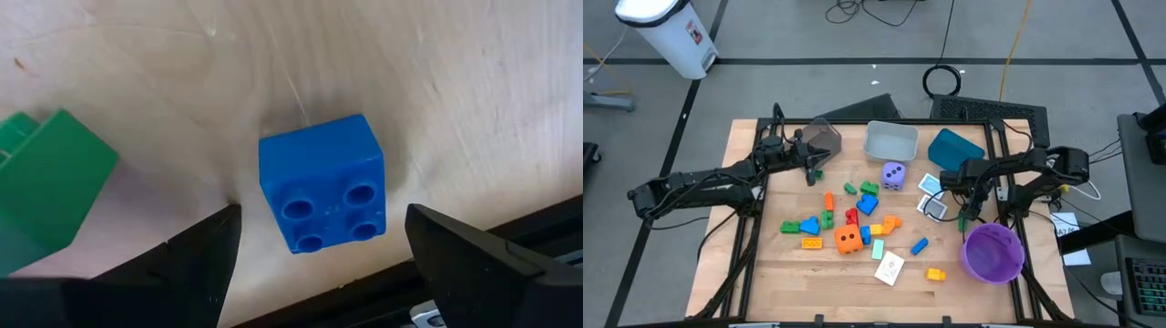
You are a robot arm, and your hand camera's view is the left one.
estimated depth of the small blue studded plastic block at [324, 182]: 7.9 centimetres.
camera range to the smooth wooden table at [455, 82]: 8.4 centimetres.
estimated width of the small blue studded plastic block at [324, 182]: 3.2 centimetres.
